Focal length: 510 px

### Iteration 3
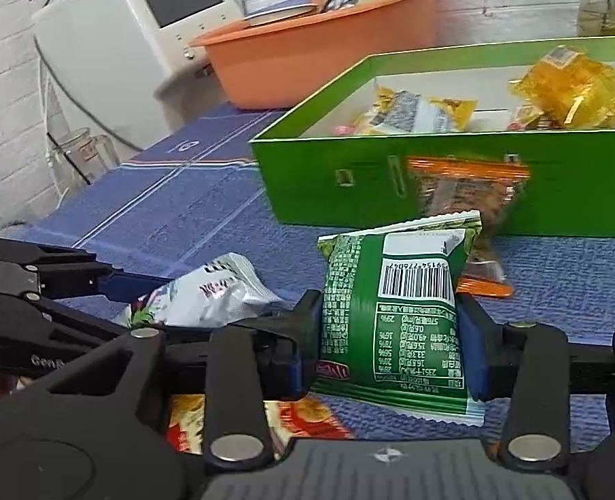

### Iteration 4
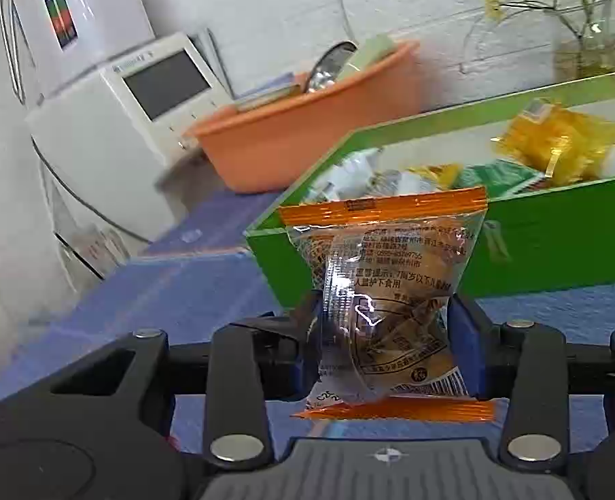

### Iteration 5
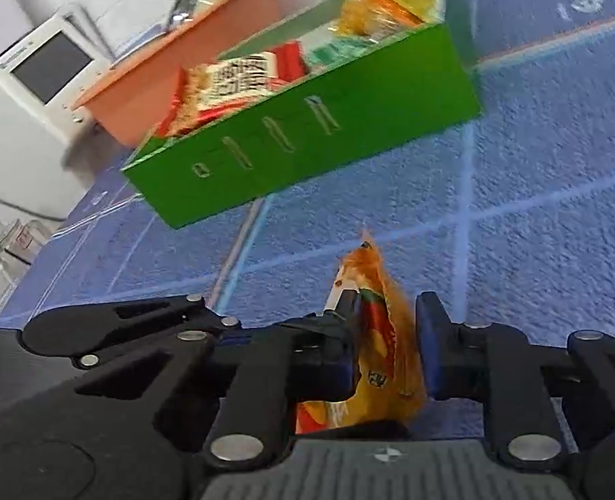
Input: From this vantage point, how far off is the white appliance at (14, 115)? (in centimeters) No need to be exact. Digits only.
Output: 78
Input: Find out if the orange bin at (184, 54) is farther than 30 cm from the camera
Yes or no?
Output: Yes
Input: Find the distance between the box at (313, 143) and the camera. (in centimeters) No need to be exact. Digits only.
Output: 33
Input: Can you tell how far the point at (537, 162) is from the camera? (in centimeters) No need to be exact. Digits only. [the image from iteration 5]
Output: 23
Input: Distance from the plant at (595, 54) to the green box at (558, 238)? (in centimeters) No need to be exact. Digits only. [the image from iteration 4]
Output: 36
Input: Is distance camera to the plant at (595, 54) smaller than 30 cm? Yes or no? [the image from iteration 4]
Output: No
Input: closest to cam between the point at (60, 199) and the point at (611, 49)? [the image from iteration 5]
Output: point at (611, 49)
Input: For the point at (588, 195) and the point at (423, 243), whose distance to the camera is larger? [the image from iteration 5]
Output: point at (423, 243)
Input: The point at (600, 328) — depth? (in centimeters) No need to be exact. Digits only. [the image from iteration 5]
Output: 16
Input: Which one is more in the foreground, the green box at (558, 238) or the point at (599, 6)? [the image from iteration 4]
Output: green box at (558, 238)
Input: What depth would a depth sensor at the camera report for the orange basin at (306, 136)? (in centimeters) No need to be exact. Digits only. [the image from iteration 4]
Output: 59
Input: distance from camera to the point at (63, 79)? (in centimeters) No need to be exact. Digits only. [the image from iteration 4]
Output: 89
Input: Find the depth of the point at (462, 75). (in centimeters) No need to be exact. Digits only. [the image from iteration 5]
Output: 27
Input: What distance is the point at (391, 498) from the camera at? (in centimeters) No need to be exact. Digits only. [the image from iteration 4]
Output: 5
